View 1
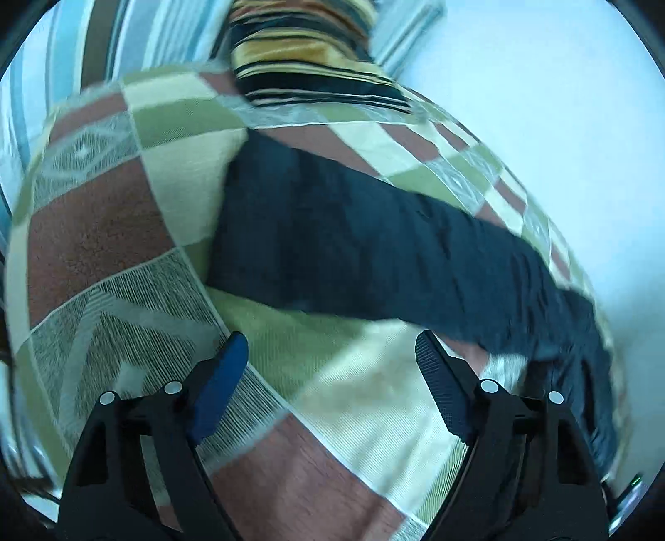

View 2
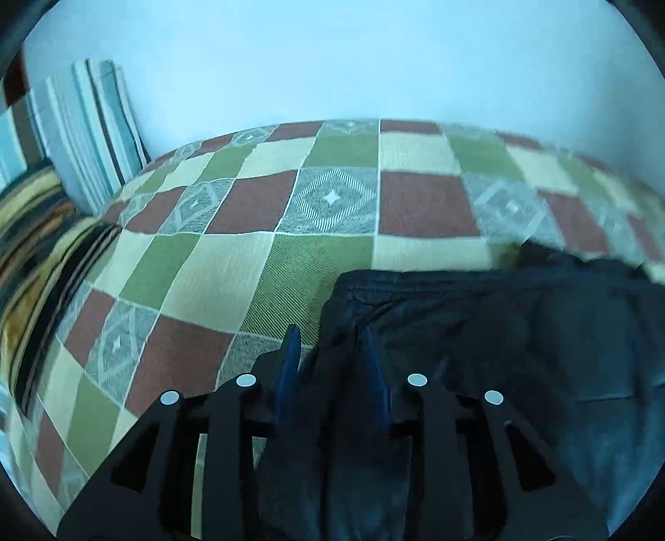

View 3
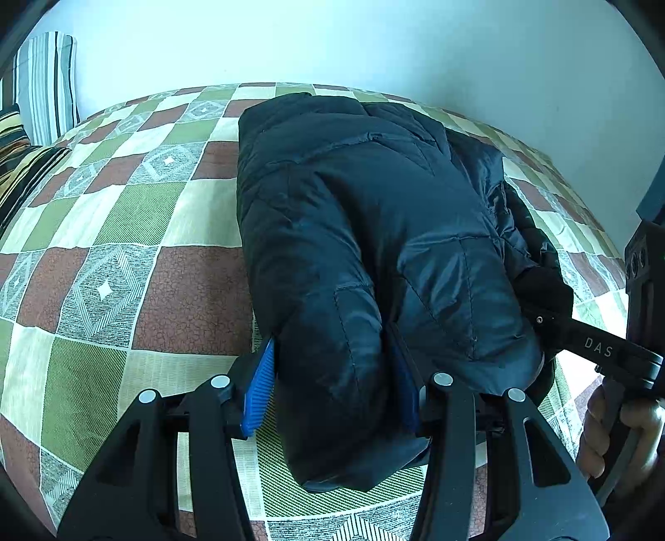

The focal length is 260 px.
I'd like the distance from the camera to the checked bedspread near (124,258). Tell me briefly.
I'd say 18.5 centimetres.
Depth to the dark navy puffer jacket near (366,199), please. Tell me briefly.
13.2 centimetres, roughly.
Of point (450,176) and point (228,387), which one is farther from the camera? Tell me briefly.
Point (450,176) is further away.
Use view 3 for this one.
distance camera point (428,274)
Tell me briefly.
Point (428,274) sits about 11.9 centimetres away.
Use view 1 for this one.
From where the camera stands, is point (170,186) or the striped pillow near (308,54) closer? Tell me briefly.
Point (170,186) is closer.
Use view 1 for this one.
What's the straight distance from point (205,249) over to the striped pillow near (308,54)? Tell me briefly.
Best guess: 31.8 centimetres.
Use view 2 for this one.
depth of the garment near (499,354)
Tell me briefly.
Approximately 12.3 centimetres.
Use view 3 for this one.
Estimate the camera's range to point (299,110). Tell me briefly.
Roughly 21.4 centimetres from the viewpoint.
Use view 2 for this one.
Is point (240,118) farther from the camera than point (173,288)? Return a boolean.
True
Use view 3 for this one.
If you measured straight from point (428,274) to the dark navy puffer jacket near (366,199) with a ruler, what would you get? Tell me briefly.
It's about 5.0 centimetres.
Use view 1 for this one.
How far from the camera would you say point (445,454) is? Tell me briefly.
Somewhere near 11.7 centimetres.
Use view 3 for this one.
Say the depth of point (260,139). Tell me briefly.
It's roughly 19.2 centimetres from the lens.
